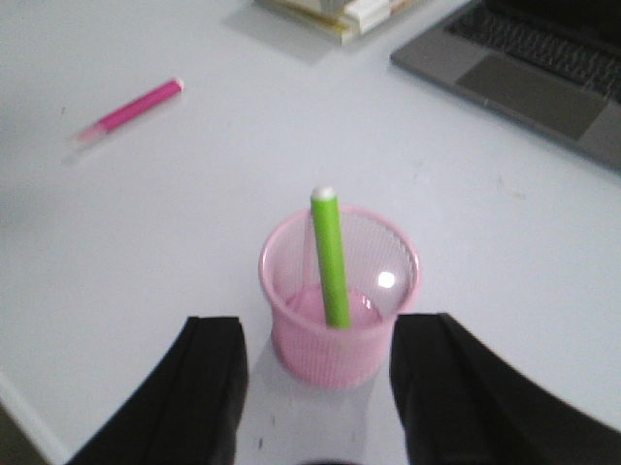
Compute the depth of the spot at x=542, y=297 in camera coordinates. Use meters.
Roughly 0.365 meters.
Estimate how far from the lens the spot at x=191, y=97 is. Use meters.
I'd estimate 0.498 meters.
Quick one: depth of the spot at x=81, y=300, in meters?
About 0.352 meters.
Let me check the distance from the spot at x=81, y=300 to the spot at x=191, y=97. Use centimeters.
It comes to 24.1 centimeters.
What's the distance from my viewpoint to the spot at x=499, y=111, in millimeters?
Close to 488 millimeters.
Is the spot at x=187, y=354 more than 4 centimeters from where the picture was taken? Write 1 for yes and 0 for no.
1
